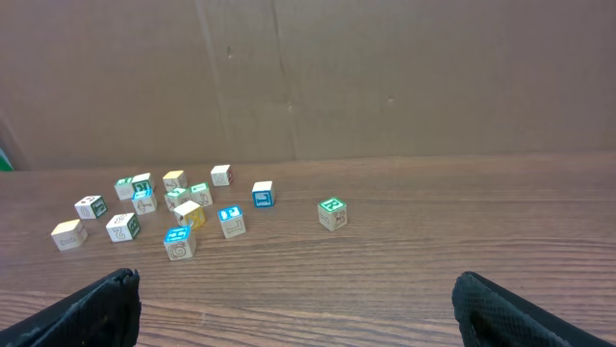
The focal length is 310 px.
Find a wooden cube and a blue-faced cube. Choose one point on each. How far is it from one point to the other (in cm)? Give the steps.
Wooden cube: pixel (69, 234), depth ≈ 45.1 cm
Blue-faced cube: pixel (180, 244), depth ≈ 39.3 cm
Gap across the image ≈ 18.6 cm
Depth gap = 45.1 − 39.3 = 5.8 cm
Total distance = √(gap across the image² + depth gap²) = √(18.6² + 5.8²) = 19.5 cm
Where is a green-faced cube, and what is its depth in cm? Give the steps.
Position in the image: (332, 207)
Edge pixels: (327, 199), (339, 227)
Span in the image = √((339 − 327)² + (227 − 199)²) = 30 px
Physical span ≈ 4.2 cm
Distance = focal length × physical span / span in the image = 310 × 4.2 / 30 = 43.4 cm
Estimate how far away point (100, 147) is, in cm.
76.9
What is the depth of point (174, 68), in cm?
62.3
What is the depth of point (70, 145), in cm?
78.8
